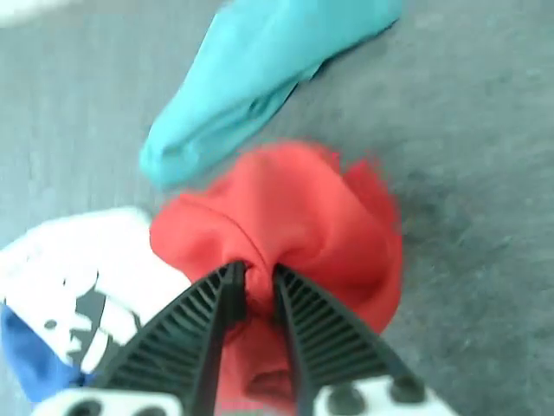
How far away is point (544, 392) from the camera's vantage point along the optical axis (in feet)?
0.857

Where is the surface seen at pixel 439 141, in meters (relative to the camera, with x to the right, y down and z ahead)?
(0.133, -0.055, 0.320)

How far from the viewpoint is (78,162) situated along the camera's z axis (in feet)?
1.284

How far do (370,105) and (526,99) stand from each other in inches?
4.80

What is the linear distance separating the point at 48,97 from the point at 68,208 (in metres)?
0.133

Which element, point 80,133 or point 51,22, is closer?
point 80,133

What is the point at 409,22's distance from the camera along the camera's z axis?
1.150ft

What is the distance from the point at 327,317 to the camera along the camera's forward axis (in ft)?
0.335

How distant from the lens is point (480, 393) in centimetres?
26.9

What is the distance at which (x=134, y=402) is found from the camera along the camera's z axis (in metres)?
0.072

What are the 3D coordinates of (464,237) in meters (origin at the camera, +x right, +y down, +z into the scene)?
(0.143, 0.022, 0.297)

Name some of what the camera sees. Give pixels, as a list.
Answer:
- red shirt (304, 199)

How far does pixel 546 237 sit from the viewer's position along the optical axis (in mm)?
285

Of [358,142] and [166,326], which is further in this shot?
[358,142]

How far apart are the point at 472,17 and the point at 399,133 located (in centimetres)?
12.3

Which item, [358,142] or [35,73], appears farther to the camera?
[35,73]

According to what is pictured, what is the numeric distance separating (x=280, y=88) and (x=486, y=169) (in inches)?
7.00

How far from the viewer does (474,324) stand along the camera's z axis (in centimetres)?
28.1
